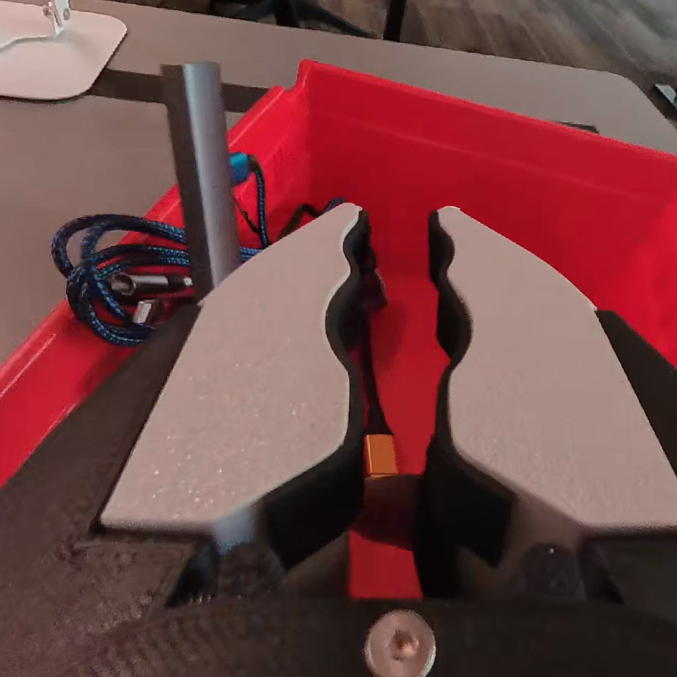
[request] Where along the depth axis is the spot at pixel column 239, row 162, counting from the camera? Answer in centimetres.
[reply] 22.4
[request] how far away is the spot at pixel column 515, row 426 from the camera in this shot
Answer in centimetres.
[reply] 7.6
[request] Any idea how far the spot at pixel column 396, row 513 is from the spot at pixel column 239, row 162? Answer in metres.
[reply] 0.146
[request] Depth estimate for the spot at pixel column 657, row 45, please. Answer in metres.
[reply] 2.730
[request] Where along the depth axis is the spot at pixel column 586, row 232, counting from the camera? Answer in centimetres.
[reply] 30.3
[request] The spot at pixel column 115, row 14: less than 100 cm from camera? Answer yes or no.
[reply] yes
